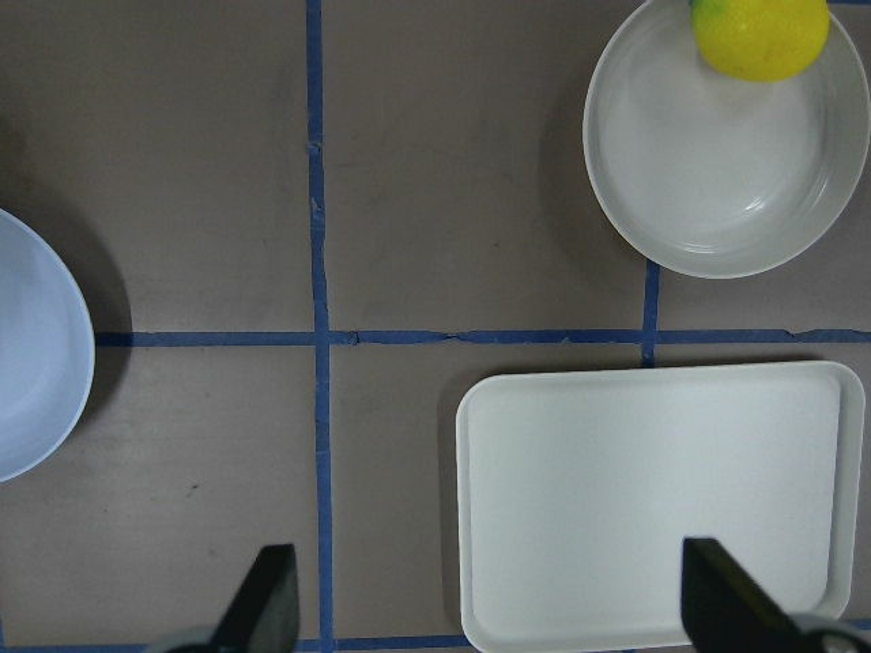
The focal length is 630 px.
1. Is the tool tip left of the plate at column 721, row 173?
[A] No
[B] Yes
[B]
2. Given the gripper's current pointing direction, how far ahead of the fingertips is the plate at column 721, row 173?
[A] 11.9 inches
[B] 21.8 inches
[A]
